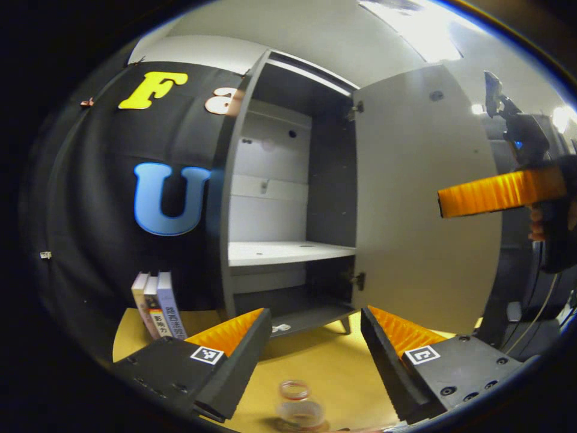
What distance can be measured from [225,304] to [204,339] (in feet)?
0.84

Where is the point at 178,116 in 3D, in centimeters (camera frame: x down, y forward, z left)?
(-48.9, 63.7, 50.5)

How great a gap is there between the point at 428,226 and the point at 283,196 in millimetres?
510

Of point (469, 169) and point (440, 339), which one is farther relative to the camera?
point (469, 169)

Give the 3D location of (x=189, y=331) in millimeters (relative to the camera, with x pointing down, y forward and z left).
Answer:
(431, 477, 354)

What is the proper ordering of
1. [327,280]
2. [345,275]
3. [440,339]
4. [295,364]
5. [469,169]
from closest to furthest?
1. [440,339]
2. [469,169]
3. [295,364]
4. [345,275]
5. [327,280]

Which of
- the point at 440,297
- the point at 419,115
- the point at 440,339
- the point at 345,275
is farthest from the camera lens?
the point at 345,275

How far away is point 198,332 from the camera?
485 mm

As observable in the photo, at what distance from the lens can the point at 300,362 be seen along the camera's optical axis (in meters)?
0.38

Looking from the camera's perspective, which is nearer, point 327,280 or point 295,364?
point 295,364

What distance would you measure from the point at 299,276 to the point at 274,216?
0.934ft

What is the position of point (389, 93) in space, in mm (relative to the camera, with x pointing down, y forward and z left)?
(-413, 392, -275)

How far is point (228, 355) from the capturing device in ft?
0.25

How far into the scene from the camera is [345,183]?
0.57m

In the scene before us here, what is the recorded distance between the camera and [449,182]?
27.9 centimetres

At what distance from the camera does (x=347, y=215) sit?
1.832ft

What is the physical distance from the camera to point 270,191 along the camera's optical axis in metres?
0.68

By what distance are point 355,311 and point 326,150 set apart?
2.063 ft

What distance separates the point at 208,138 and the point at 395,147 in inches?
28.62

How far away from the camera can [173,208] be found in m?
0.64

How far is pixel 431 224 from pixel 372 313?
12.20 inches

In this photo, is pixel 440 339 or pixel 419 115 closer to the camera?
pixel 440 339

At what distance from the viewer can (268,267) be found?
0.66 m
